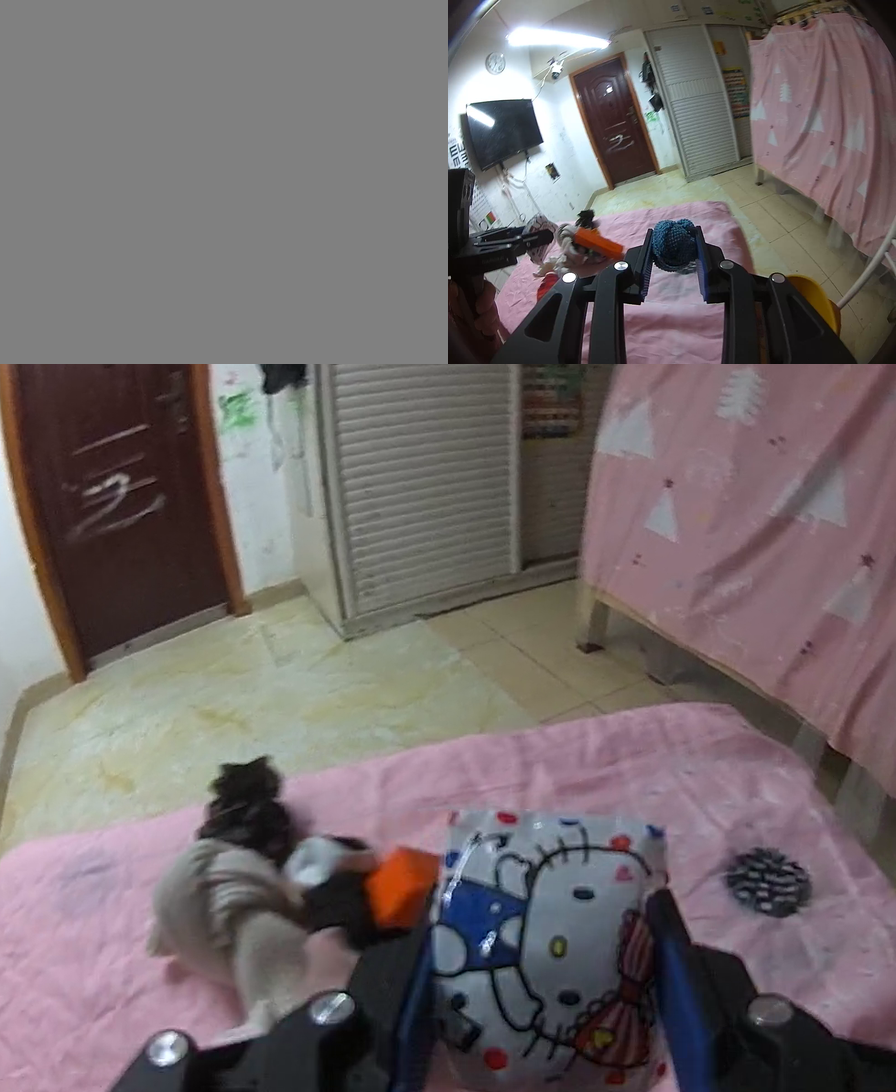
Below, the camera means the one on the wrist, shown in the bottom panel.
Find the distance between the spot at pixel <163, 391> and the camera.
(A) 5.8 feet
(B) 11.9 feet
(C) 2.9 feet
(A)
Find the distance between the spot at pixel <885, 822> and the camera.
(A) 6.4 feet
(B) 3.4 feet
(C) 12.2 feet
(B)
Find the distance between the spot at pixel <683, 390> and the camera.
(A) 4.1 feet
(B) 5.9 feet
(A)
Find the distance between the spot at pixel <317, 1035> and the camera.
0.2 feet
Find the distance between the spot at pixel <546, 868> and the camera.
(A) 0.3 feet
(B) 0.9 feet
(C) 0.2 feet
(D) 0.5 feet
(A)
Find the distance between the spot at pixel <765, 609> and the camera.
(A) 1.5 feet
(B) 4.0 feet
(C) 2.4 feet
(B)
